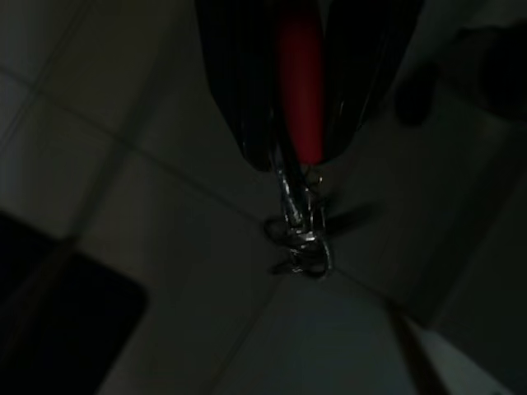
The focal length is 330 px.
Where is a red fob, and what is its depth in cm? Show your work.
Pixel: (300, 82)
Endpoints: (278, 83), (323, 81)
Apparent size = sqrt((323 - 278)**2 + (83 - 81)**2) = 45 px
Actual size ~ 1.0 cm
Distance from the camera = focal length * actual size / apparent size = 330 * 1.0 / 45 = 7.3 cm
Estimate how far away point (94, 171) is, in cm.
71.7
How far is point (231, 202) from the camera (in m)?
0.729
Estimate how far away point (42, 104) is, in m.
0.717
